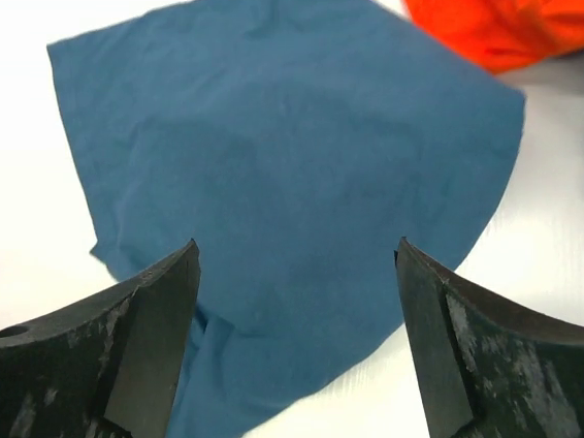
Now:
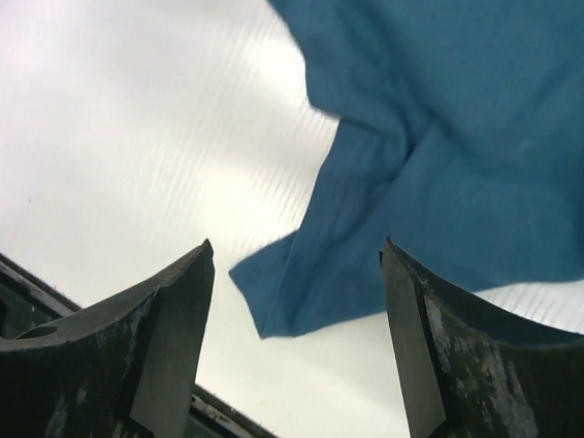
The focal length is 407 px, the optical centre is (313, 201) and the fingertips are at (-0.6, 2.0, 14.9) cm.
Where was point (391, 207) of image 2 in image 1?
[197, 375]
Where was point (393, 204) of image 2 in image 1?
[197, 372]
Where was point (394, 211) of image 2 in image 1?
[200, 379]
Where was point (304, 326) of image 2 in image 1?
out of view
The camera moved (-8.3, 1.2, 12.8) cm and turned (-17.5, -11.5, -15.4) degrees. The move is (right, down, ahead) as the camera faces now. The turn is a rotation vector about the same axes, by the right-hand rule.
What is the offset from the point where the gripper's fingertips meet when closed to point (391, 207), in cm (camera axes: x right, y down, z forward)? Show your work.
Same point in image 1: (197, 375)
Lens distortion: small
With the camera's turn undone = (197, 375) rotated by (17.5, 11.5, 15.4) degrees = (264, 216)
Disparity in x = 264 - 391 = -127 px
Pixels from centre = 264 - 313 = -49 px
Depth = (focal length * move right - pixels from centre * move ahead) / disparity = (407 * (-8.3) - (-49) * 12.8) / (-127) = (-3378.1 - (-627.2)) / (-127) = -2750.9 / (-127) = 21.7 cm
Right of the camera = (x - centre x) * depth / focal length = (391 - 313) * 21.7 / 407 = 4.2 cm
Down from the camera = (y - centre y) * depth / focal length = (207 - 201) * 21.7 / 407 = 0.3 cm
Offset = (right, down, depth) - fingertips = (4.2, 0.3, 21.7) - (-0.6, 2.0, 14.9) = (4.8, -1.7, 6.8) cm
Between the fingers? no
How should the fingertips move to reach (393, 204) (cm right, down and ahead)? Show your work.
Same point in image 1: (197, 372)
Lens distortion: small
With the camera's turn undone = (197, 372) rotated by (17.5, 11.5, 15.4) degrees = (265, 214)
Disparity in x = 265 - 393 = -128 px
Pixels from centre = 265 - 313 = -48 px
Depth = (focal length * move right - pixels from centre * move ahead) / disparity = (407 * (-8.3) - (-48) * 12.8) / (-128) = (-3378.1 - (-614.4)) / (-128) = -2763.7 / (-128) = 21.6 cm
Right of the camera = (x - centre x) * depth / focal length = (393 - 313) * 21.6 / 407 = 4.2 cm
Down from the camera = (y - centre y) * depth / focal length = (204 - 201) * 21.6 / 407 = 0.2 cm
Offset = (right, down, depth) - fingertips = (4.2, 0.2, 21.6) - (-0.6, 2.0, 14.9) = (4.8, -1.8, 6.7) cm
Between the fingers? no
